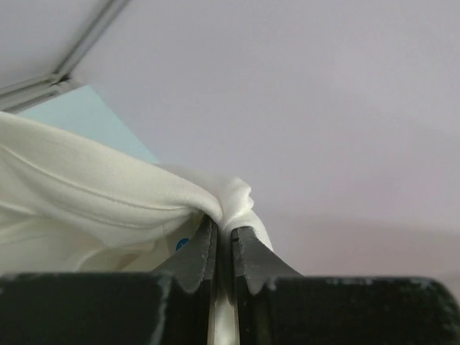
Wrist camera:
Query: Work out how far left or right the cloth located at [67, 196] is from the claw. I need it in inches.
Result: left: 3.0
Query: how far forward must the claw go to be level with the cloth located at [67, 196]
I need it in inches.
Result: 0.3
